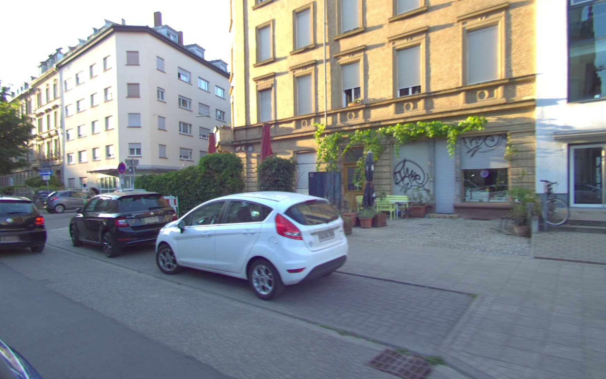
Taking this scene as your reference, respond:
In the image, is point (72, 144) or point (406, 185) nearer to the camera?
point (406, 185)

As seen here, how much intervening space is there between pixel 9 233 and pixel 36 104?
175 feet

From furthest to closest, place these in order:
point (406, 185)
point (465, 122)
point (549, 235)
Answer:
1. point (406, 185)
2. point (465, 122)
3. point (549, 235)

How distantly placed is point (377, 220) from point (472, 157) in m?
5.43

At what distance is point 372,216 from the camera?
1122 centimetres

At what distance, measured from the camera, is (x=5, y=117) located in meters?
24.3

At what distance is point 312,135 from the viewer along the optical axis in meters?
18.5

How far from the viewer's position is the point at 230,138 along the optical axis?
22.3 m

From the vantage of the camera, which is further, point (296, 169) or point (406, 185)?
point (406, 185)

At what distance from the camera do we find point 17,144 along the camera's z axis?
25155 millimetres

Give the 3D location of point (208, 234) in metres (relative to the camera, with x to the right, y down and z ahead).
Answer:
(-1.53, 0.70, 5.57)

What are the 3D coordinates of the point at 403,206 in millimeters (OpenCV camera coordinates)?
(4347, 733, 15198)

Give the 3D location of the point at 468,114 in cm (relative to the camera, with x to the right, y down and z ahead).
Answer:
(647, -284, 1375)

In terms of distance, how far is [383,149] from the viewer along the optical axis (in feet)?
52.4

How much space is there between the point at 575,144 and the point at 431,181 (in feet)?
16.0

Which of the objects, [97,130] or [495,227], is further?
[97,130]

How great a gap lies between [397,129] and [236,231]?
1158 centimetres

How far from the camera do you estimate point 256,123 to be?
68.9ft

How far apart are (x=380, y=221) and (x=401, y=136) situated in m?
5.03

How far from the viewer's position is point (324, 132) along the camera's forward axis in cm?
1778

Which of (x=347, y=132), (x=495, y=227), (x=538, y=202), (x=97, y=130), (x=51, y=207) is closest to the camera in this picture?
(x=538, y=202)

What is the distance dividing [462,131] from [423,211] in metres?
3.38

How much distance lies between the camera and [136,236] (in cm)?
789
